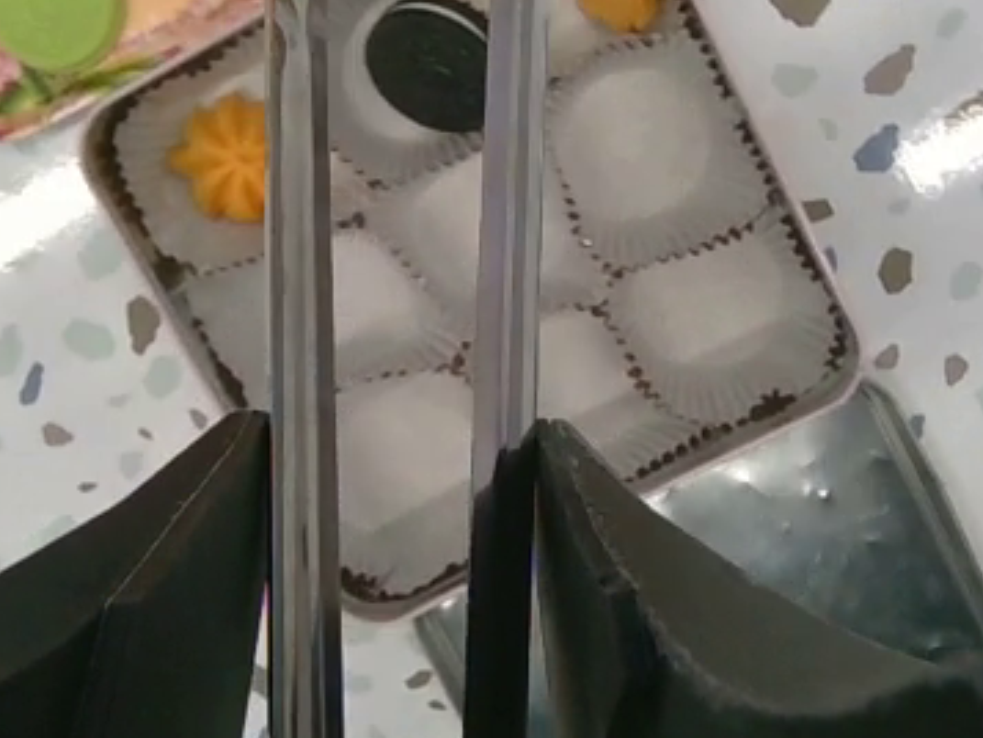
To be horizontally centred in the wrist-camera photo, does the orange cookie need to move right or left?
Answer:
Right.
which way from the jaws is the square tin near <731, 329> in the image, right or left?
Answer:
Right.
Using the square tin near <731, 329> as the origin, is the orange cookie up or down along the image's vertical axis?
Answer:
Up.
